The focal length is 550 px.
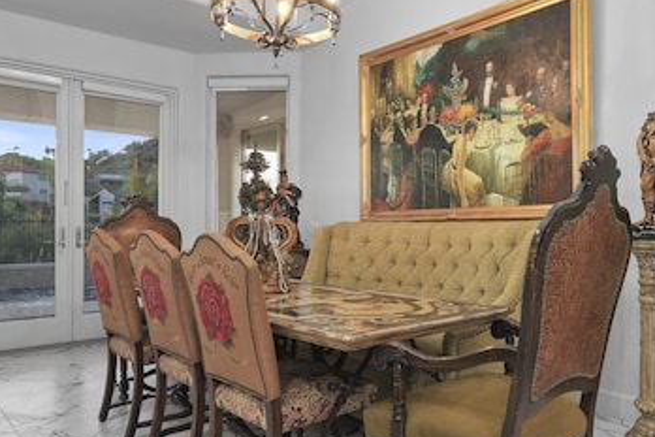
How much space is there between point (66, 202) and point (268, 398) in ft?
14.7

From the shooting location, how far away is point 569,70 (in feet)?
10.8

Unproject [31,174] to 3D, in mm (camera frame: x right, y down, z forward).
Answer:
(-2751, -409, 5514)

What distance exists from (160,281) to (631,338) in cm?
262

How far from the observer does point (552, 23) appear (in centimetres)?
340

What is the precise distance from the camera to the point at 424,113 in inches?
170

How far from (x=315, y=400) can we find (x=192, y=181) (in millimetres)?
4495

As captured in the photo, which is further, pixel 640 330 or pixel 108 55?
pixel 108 55

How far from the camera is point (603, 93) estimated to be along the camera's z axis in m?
3.20

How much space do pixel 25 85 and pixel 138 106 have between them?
1024 millimetres

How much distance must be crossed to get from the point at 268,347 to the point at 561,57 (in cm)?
264

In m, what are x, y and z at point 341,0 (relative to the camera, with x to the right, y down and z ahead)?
(0.16, -2.08, 5.33)

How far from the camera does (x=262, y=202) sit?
2.81 m

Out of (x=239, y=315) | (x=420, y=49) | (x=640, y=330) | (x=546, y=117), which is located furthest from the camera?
(x=420, y=49)

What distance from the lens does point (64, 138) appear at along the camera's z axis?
564cm

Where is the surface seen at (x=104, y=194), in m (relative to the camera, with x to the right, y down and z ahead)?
(-2.23, -0.23, 5.88)

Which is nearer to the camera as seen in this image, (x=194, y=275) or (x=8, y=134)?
(x=194, y=275)

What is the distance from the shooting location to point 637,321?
9.94 ft

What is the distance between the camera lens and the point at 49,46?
5.49 meters

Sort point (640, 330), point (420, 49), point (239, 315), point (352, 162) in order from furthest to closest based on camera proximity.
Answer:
point (352, 162), point (420, 49), point (640, 330), point (239, 315)

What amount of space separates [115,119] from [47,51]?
0.84 meters

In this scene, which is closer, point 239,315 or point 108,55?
point 239,315

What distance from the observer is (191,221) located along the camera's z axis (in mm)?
6235
